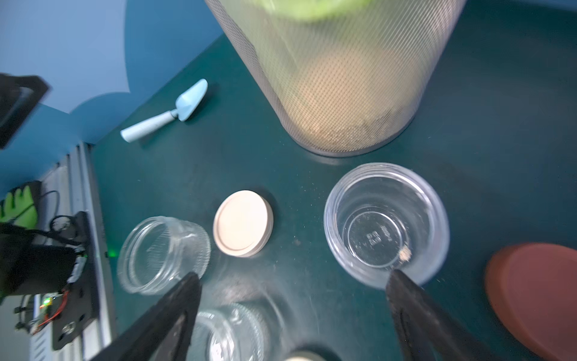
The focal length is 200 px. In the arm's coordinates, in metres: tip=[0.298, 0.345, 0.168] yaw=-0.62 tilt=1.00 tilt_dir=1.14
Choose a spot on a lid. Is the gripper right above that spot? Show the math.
Lid: at (243, 218)
Spot straight below the gripper: (328, 289)
Error right in the image: about -0.107 m
Error up in the image: about 0.079 m
Image right, in the arm's axes = (cos(yaw), sin(yaw)) = (cos(-0.62), sin(-0.62)) = (0.814, -0.581)
Image up, in the arm's axes = (-sin(yaw), cos(yaw)) = (0.581, 0.814)
Move = error right * image right + error up * image up = -0.107 * (0.814, -0.581) + 0.079 * (0.581, 0.814) = (-0.041, 0.126) m
New position = tip + move = (0.298, 0.345) + (-0.041, 0.126) = (0.257, 0.471) m
Distance to move = sqrt((-0.041)^2 + 0.126^2) = 0.133 m
Lined up (within 0.02 m)? 0.133 >= 0.02, so no
